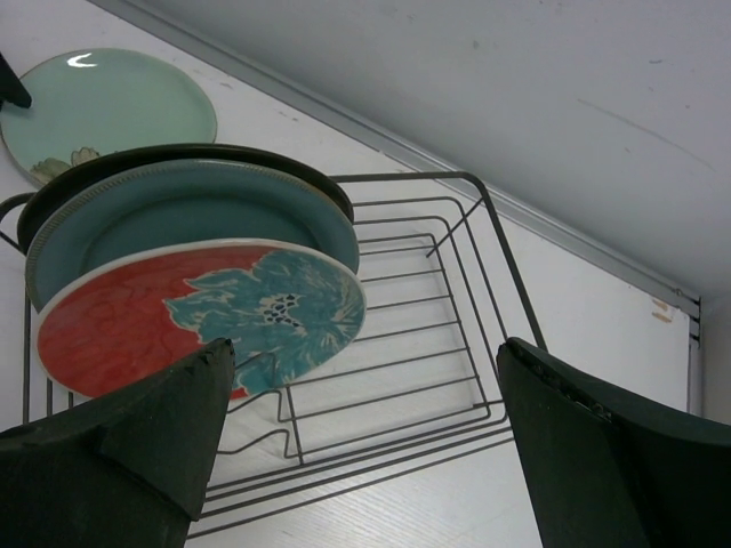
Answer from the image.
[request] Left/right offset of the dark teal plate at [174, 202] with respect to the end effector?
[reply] 11.3 cm left or so.
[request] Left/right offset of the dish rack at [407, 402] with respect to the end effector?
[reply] 3.9 cm right or so.
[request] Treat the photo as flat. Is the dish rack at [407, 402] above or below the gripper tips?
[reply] In the photo, the dish rack at [407, 402] is below the gripper tips.
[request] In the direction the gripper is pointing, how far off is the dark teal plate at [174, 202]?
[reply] I'd say 12.8 cm.
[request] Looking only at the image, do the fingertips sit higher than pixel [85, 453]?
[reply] Yes.
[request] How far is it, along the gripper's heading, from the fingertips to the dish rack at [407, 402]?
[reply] Roughly 12.2 cm.
